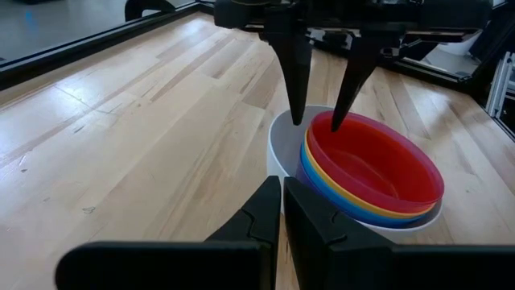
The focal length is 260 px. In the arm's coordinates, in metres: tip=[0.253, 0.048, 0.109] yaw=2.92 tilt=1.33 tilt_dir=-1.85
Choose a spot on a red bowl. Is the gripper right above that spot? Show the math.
Red bowl: pixel (370, 157)
Where the gripper would land: below the image
Offset right in the image ≈ 0.122 m
Offset up in the image ≈ 0.140 m
Image right, in the arm's axes = (cos(yaw), sin(yaw)) = (cos(2.92), sin(2.92)) = (-0.976, 0.220)
Image up, in the arm's axes = (-sin(yaw), cos(yaw)) = (-0.220, -0.976)
Move = offset right × image right + offset up × image up = 0.122 × (-0.976, 0.220) + 0.140 × (-0.220, -0.976) = (-0.150, -0.110) m
New position = tip + move = (0.253, 0.048) + (-0.150, -0.110) = (0.103, -0.062) m
Length of the move = √((-0.150)² + (-0.110)²) = 0.186 m
Lined up (within 0.02 m)? 0.186 ≥ 0.02, so no
